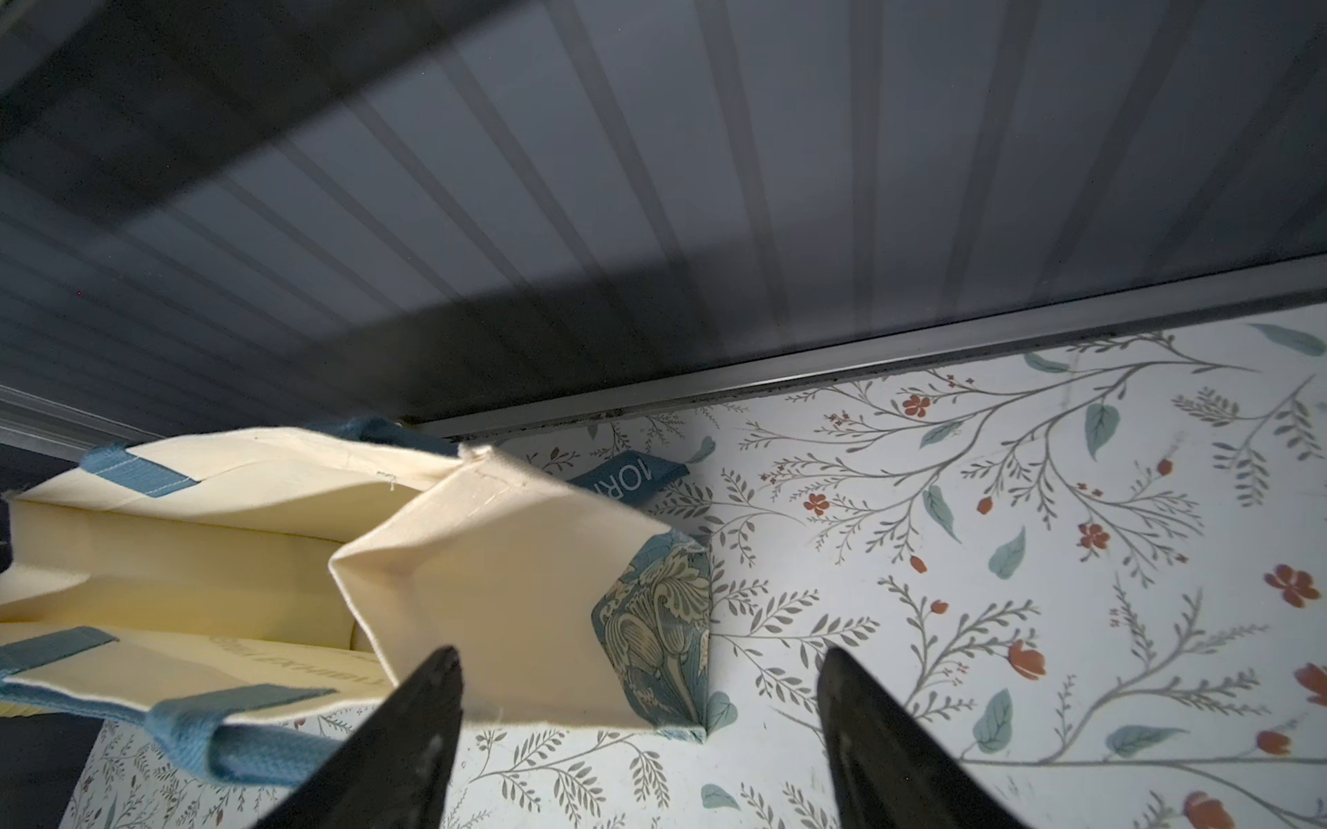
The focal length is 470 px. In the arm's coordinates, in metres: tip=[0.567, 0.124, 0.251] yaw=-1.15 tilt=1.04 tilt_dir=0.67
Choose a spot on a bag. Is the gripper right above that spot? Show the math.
Bag: pixel (223, 559)
Spot straight below the gripper: (791, 688)
Gap right in the image ≈ -0.343 m
Gap up in the image ≈ 0.067 m
Image right, in the arm's axes = (cos(yaw), sin(yaw)) = (cos(-1.15), sin(-1.15)) = (0.408, -0.913)
Image up, in the arm's axes = (-sin(yaw), cos(yaw)) = (0.913, 0.408)
Move = gap right × image right + gap up × image up = -0.343 × (0.408, -0.913) + 0.067 × (0.913, 0.408) = (-0.079, 0.340) m
New position = tip + move = (0.567, 0.124) + (-0.079, 0.340) = (0.488, 0.464) m
Distance to move = √((-0.079)² + 0.340²) = 0.349 m
Lined up (within 0.02 m)? 0.349 ≥ 0.02, so no
